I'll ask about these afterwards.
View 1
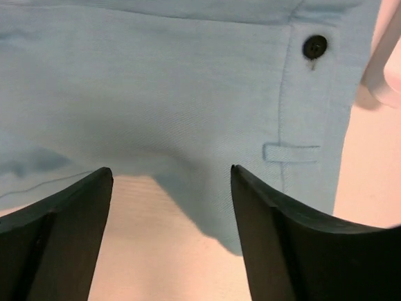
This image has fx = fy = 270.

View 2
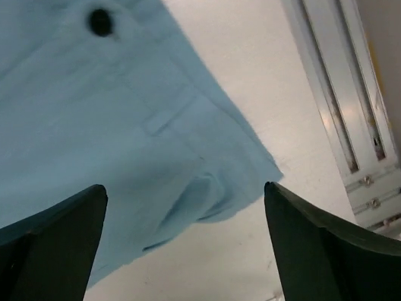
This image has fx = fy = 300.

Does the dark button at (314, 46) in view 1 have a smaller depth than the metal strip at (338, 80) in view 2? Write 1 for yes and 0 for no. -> 1
